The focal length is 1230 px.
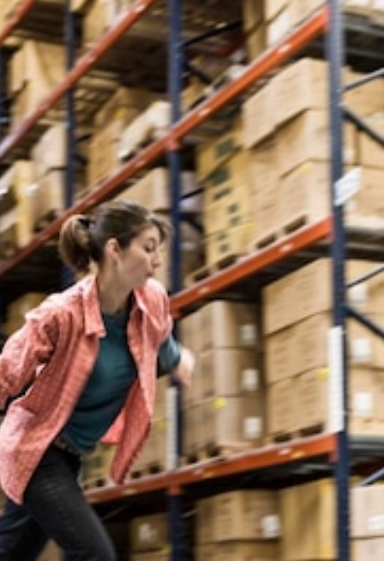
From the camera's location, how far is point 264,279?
8.62 meters

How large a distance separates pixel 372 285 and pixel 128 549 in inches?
197

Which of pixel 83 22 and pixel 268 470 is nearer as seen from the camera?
pixel 268 470

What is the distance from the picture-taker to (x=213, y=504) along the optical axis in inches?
328

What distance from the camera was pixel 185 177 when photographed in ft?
32.6

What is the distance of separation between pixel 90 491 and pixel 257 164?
376 centimetres

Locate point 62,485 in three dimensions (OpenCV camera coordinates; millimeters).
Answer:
(-381, 601, 3617)

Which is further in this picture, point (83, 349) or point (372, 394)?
point (372, 394)

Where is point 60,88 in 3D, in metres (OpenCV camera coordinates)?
(-1.15, -1.67, 11.24)

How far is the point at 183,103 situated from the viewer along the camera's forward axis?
10058 mm

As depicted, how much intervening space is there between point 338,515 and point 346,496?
112mm

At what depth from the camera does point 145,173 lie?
10356mm

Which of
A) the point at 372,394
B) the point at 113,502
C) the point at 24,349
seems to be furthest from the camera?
the point at 113,502

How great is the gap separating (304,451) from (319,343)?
63cm

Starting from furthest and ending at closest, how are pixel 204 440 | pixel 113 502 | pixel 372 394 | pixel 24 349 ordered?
pixel 113 502, pixel 204 440, pixel 372 394, pixel 24 349

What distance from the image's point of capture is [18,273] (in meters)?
12.3

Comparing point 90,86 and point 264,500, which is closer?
point 264,500

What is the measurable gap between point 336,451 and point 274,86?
234 cm

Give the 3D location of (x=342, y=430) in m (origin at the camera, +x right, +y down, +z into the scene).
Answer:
(0.82, 0.81, 6.62)

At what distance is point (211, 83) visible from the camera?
10.1 m

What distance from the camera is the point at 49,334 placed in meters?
3.57

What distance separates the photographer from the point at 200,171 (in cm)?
911

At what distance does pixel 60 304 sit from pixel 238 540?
4.68m
